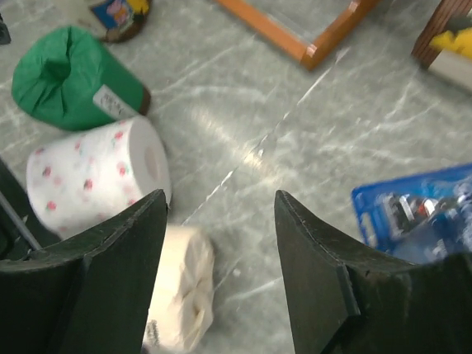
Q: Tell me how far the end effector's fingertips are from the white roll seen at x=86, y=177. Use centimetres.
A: It's 21.4 cm.
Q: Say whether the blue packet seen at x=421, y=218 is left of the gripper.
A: No
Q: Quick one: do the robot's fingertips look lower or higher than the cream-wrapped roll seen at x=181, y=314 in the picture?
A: In the picture, the robot's fingertips appear higher than the cream-wrapped roll seen at x=181, y=314.
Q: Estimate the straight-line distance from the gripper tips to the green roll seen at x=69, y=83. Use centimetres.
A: The gap is 26.8 cm.
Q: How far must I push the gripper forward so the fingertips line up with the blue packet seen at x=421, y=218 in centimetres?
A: 8.6 cm more.
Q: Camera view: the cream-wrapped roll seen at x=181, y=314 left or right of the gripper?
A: Left, I think.
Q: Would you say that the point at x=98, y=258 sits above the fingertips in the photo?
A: No.
